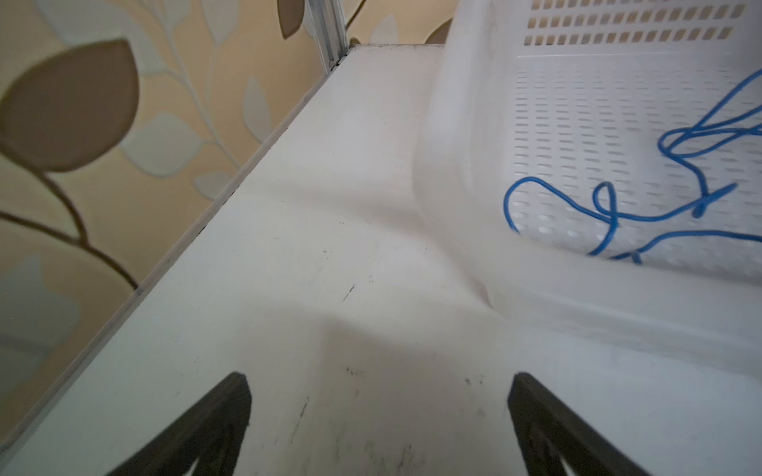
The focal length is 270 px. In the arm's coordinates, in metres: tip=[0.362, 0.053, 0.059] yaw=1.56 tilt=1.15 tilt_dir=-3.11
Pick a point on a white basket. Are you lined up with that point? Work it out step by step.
White basket: at (564, 83)
Where the gripper would land if it went straight down: (390, 409)
Offset right in the picture ≈ 0.178 m
Offset up in the picture ≈ 0.248 m
Picture right, in the arm's axes = (cos(yaw), sin(yaw)) = (cos(1.56), sin(1.56)) = (0.011, 1.000)
Picture up, in the arm's axes = (-sin(yaw), cos(yaw)) = (-1.000, 0.011)
Move = offset right × picture right + offset up × picture up = 0.178 × (0.011, 1.000) + 0.248 × (-1.000, 0.011) = (-0.246, 0.181) m
Target = tip + move = (0.362, 0.053) + (-0.246, 0.181) = (0.116, 0.234) m
Length of the move = √((-0.246)² + 0.181²) = 0.305 m
Lined up (within 0.02 m)? 0.305 ≥ 0.02, so no
